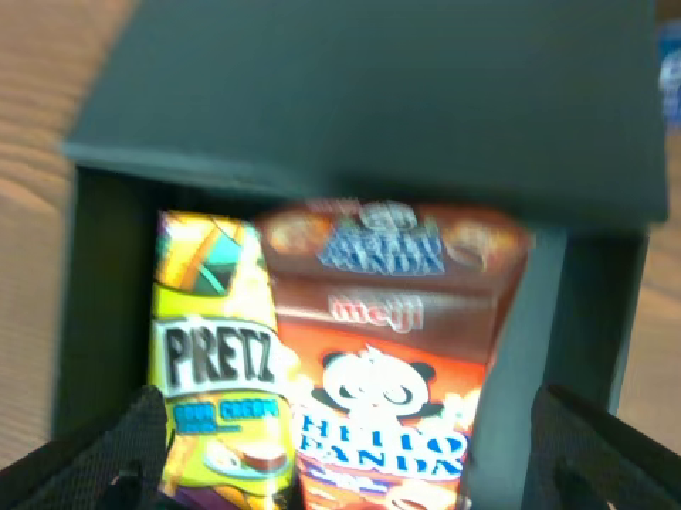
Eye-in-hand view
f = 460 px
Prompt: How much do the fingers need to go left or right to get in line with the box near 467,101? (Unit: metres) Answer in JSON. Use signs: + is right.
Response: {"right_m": 0.041}

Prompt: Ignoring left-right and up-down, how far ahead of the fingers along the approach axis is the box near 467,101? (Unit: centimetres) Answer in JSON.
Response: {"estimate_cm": 8.9}

